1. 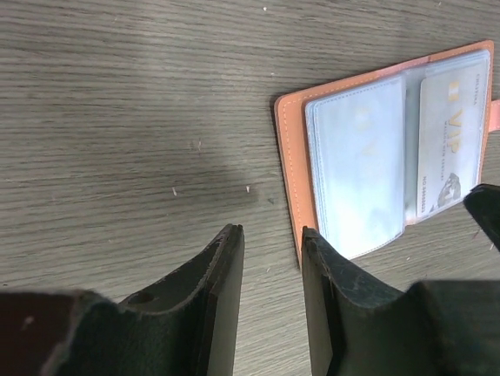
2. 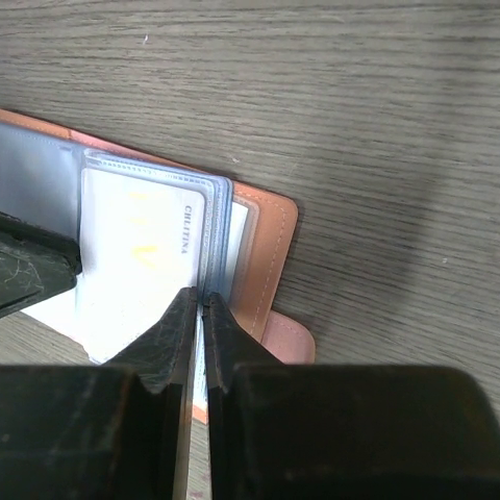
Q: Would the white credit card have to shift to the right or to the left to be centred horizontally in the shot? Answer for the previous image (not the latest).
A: left
